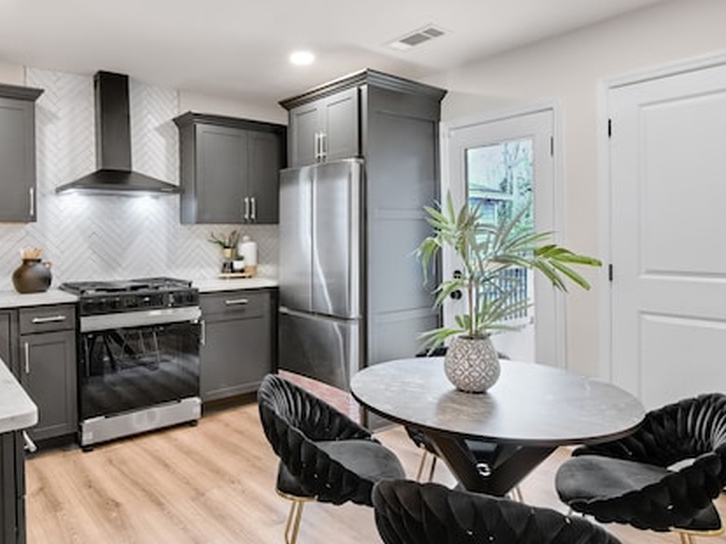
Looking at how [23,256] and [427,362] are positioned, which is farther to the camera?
[23,256]

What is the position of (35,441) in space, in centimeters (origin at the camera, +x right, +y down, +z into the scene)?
(-203, 105, 321)

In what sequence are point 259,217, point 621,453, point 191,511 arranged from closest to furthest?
point 621,453 → point 191,511 → point 259,217

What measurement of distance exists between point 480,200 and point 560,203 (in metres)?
0.61

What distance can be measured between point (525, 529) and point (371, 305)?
2.61 metres

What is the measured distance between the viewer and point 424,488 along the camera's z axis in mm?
1229

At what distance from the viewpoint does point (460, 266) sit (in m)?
4.02

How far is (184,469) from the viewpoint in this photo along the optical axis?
3.09 meters

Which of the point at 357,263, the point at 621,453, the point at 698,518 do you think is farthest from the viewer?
the point at 357,263

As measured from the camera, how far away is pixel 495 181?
377cm

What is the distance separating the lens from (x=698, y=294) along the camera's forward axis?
2.94 metres

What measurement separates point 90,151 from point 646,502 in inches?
159

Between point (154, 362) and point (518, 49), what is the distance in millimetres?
3182

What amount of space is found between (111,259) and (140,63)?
58.9 inches

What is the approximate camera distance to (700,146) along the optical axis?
9.50 feet

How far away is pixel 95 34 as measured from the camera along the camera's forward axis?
10.1 feet

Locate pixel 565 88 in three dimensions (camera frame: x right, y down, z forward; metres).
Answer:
(1.21, -1.12, 3.38)

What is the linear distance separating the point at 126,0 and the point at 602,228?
289 centimetres

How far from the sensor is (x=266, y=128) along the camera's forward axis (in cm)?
463

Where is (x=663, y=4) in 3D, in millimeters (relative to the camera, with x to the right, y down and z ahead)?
(1574, -1417, 2988)

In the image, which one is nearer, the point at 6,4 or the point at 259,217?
the point at 6,4

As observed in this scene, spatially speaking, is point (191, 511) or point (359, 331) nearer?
point (191, 511)

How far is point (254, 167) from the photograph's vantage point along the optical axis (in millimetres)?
4565
